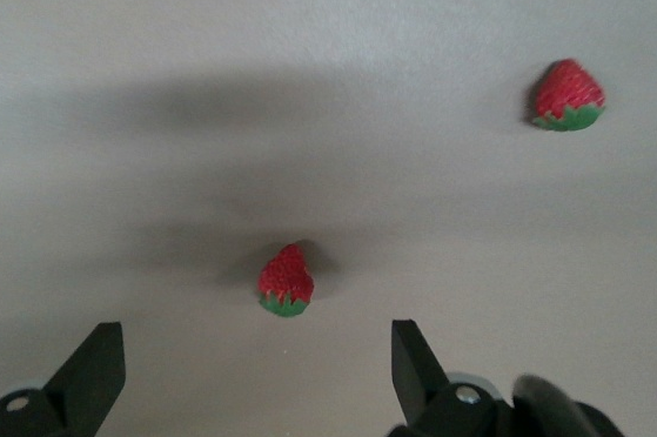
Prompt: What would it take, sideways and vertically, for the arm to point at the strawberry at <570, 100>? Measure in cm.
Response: 15.6 centimetres to the right and 8.2 centimetres up

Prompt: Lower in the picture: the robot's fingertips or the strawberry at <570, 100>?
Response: the robot's fingertips

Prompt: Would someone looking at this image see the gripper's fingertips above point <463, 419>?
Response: yes

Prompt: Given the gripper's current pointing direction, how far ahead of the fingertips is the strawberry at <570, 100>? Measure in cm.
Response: 7.5 centimetres

